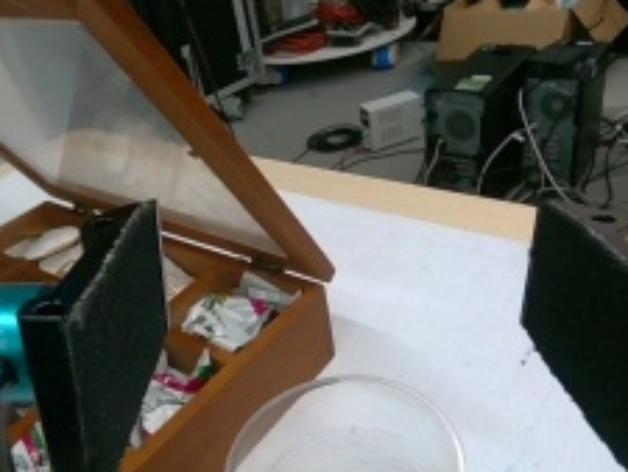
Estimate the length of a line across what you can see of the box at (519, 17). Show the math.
Real size ~ 67.7 cm
Opposite edges: (441, 28), (618, 5)
Size in pixels = sqrt((618 - 441)**2 + (28 - 5)**2) = 178 px
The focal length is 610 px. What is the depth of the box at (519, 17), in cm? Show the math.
Distance = focal length * real size / size in pixels = 610 * 67.7 / 178 = 232.0 cm
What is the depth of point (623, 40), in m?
2.55
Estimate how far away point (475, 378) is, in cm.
31.8
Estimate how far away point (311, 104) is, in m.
2.68
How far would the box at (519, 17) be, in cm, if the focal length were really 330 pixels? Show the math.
Distance = focal length * real size / size in pixels = 330 * 67.7 / 178 = 125.5 cm
